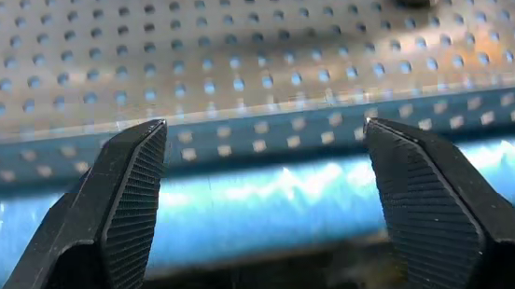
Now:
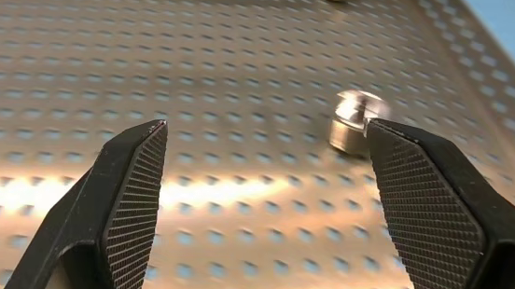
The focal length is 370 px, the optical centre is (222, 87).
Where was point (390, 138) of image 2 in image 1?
on the gripper
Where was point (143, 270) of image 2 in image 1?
on the gripper
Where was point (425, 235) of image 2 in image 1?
on the gripper
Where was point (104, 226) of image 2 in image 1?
on the gripper
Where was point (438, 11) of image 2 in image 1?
out of view
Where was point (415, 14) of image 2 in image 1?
out of view
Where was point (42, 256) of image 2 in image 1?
on the gripper
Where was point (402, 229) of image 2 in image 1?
on the gripper
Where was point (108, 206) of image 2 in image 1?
on the gripper
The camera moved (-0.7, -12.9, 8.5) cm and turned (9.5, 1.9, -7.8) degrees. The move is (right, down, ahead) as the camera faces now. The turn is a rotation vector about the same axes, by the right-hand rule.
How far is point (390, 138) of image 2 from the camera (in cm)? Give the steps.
Match in image 1: it moves with the camera, so can't triangulate
Depth by eye ≈ 9.2 cm
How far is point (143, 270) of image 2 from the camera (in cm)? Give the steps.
Match in image 1: it moves with the camera, so can't triangulate
Depth by eye ≈ 7.8 cm
